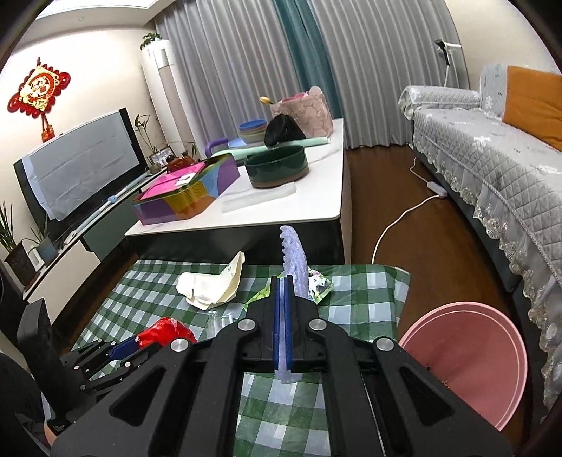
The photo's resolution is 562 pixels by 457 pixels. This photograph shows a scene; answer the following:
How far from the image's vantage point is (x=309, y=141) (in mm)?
685

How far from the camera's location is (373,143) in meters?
1.860

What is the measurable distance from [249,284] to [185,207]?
216 millimetres

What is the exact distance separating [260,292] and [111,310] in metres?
0.423

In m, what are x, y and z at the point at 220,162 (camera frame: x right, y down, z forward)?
(-0.155, -0.175, 0.523)

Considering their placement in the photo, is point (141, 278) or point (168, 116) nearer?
point (141, 278)

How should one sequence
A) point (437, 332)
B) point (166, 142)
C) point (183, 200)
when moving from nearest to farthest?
point (437, 332), point (183, 200), point (166, 142)

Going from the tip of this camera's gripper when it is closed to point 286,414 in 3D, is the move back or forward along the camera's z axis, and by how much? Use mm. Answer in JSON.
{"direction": "forward", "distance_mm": 52}

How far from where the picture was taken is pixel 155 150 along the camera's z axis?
1672 mm

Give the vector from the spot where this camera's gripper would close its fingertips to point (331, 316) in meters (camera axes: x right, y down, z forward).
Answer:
(0.070, 0.084, 0.153)

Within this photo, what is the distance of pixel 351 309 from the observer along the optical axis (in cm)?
28.1

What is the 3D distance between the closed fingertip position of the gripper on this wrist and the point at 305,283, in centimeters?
1.6

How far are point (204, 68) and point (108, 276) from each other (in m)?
2.153

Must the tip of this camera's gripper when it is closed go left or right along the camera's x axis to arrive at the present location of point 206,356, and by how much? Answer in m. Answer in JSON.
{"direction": "left", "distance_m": 0.029}

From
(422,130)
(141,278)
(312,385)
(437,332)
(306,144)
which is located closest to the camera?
(312,385)

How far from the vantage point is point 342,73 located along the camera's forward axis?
1521mm

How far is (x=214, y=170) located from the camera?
49.8cm

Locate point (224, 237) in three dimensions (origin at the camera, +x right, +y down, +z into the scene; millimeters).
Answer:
(-104, 11, 392)

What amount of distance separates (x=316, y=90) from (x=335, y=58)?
4.019 ft

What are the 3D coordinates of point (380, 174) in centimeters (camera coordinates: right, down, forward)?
(68.3, -39.0, 133.6)

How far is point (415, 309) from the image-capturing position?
20.56 inches

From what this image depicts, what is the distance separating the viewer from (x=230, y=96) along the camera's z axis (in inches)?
73.97

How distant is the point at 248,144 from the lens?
2.706 ft

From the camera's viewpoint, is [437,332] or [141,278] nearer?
[437,332]

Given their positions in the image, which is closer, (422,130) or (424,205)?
(424,205)

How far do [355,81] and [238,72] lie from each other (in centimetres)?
114.2

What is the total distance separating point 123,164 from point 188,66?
4.436 feet
